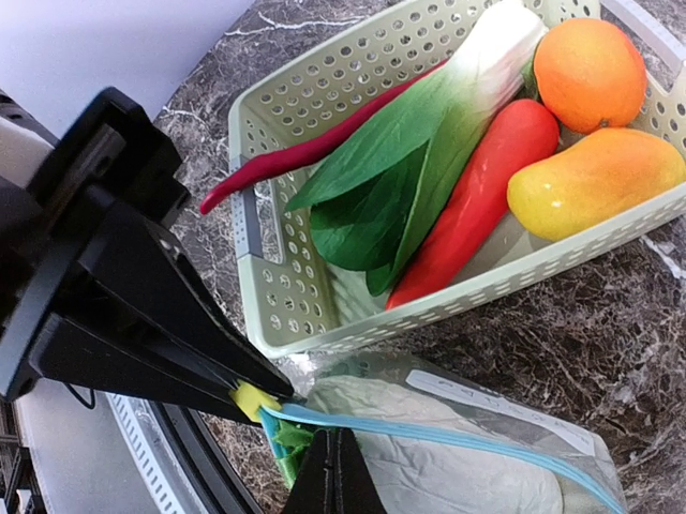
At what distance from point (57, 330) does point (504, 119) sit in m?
0.247

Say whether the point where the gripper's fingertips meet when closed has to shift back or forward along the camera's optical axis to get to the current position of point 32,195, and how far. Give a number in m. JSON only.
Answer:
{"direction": "back", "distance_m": 0.017}

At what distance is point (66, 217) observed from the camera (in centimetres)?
8.4

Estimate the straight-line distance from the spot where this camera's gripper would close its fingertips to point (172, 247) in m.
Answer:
0.087

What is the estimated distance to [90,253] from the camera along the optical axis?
0.079 metres

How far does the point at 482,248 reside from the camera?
0.228 m

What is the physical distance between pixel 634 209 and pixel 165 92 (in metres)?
0.632

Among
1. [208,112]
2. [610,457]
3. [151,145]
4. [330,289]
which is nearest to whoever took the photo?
[151,145]

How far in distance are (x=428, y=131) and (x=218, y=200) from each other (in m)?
0.136

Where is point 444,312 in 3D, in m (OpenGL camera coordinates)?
(0.061, -0.030, -0.195)

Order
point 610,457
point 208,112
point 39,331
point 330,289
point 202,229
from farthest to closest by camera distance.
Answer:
point 208,112 > point 202,229 > point 330,289 > point 610,457 > point 39,331

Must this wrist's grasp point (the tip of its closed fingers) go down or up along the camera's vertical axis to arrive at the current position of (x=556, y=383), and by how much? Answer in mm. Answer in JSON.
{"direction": "down", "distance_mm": 23}

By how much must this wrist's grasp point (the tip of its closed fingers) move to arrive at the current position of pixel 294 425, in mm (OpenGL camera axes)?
(-11, 4, -4)

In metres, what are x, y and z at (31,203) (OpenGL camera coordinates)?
(-0.083, 0.015, -0.077)

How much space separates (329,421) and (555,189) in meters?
0.160

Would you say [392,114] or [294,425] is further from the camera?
[392,114]

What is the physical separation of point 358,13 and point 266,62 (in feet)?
0.435

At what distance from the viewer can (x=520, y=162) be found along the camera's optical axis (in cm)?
19.6

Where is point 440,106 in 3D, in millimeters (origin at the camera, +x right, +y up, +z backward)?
(63, 89, -199)

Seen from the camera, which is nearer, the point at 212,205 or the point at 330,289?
the point at 212,205

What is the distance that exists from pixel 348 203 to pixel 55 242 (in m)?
0.166

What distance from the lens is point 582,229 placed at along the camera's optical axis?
0.159 metres

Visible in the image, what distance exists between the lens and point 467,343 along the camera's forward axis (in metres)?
0.216

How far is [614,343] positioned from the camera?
0.171 m

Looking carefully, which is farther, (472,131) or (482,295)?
(472,131)

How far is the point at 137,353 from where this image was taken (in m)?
0.090

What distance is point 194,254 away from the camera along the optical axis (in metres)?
0.368
